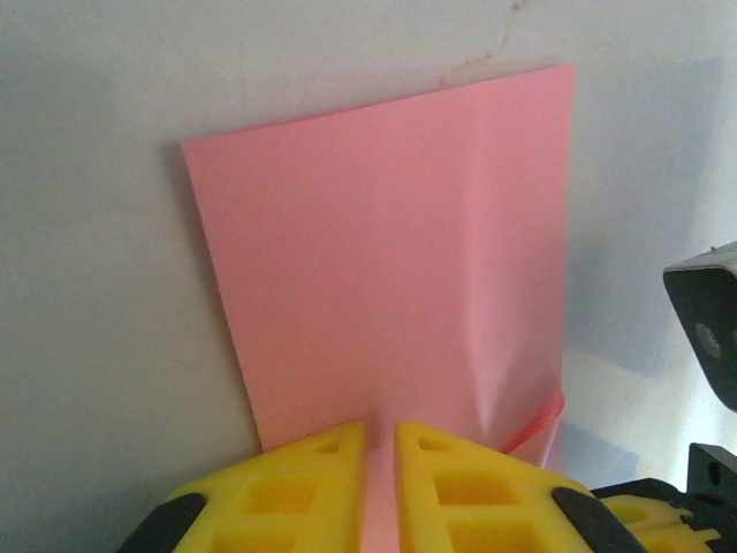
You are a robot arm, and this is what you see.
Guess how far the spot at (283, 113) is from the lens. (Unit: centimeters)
Its depth is about 6.8cm.
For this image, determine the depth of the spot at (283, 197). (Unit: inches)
About 2.8in from the camera.
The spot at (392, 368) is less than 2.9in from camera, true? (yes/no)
no
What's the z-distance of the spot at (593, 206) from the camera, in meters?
I'd say 0.136m.
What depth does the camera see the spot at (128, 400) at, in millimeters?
I'd say 63mm.
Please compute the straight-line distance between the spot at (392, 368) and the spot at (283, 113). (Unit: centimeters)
Approximately 5.5cm.
